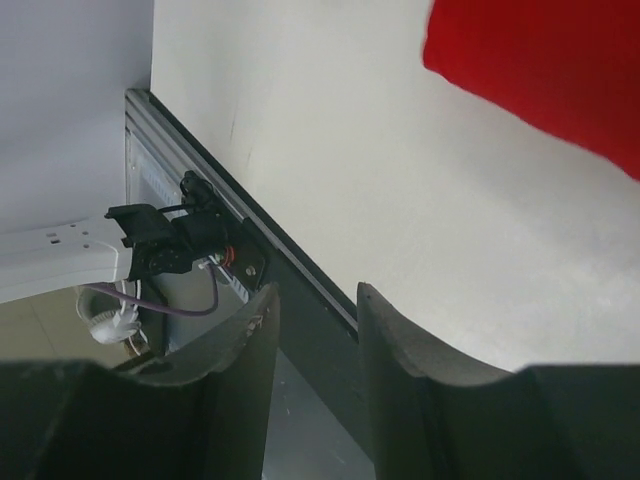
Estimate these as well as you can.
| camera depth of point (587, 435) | 0.030m. |
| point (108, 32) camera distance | 0.587m. |
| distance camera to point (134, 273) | 0.445m. |
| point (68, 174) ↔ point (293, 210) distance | 0.495m. |
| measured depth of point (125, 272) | 0.437m. |
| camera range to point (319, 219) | 0.419m. |
